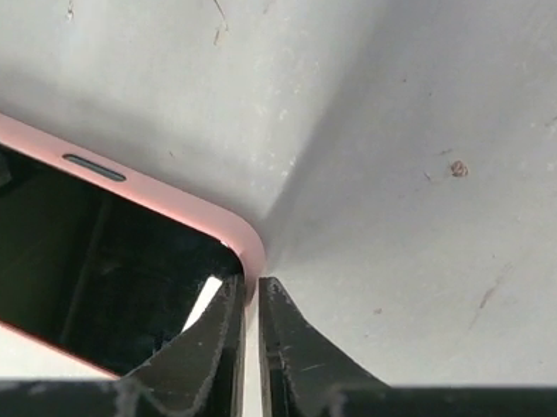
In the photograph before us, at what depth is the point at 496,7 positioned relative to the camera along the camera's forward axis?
11.6cm

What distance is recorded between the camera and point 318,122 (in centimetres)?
13.7

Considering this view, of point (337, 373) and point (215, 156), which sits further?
point (215, 156)

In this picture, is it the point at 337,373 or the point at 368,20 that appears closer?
the point at 337,373

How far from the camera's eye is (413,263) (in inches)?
5.79

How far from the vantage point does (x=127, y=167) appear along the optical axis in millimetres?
158

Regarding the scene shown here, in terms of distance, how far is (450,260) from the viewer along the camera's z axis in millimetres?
144

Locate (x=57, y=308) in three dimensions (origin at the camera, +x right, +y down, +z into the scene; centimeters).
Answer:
(-7.2, 3.3, 17.6)

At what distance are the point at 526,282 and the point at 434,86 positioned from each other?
0.182ft

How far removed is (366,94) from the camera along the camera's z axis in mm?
131

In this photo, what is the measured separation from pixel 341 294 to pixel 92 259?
0.244ft

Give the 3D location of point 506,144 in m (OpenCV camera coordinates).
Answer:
(0.052, -0.014, 0.128)

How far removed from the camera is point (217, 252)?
15.0 centimetres

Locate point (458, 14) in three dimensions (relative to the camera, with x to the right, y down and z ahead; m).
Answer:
(0.038, -0.041, 0.119)

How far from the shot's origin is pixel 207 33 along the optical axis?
13.5cm

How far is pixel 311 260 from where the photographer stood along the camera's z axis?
0.155 meters

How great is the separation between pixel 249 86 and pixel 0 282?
0.109m

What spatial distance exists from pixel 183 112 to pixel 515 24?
0.081 metres

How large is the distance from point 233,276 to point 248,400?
0.204 ft

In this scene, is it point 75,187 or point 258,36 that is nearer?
point 258,36

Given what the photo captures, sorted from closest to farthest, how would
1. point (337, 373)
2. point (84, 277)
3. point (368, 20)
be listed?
point (337, 373) < point (368, 20) < point (84, 277)

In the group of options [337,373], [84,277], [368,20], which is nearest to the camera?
[337,373]

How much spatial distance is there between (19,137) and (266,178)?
2.81 inches
